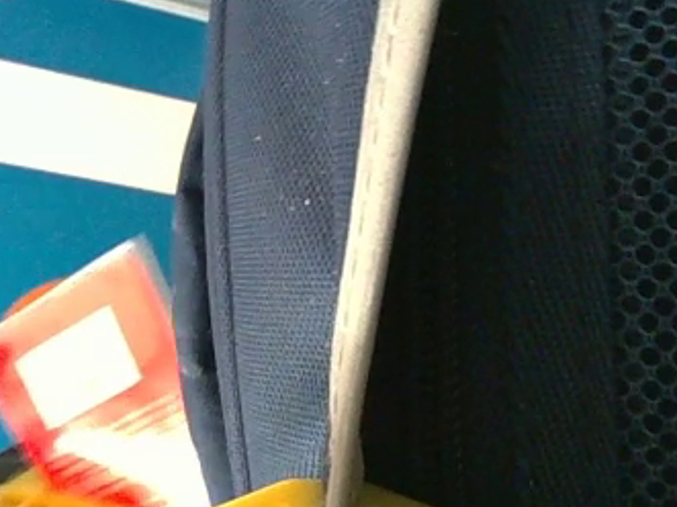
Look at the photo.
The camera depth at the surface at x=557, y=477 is 8.6cm.
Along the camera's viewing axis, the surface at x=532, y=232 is 8.7cm out.
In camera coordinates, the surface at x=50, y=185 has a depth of 84.7cm.
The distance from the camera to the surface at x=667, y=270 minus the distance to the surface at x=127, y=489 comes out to -18.4cm.
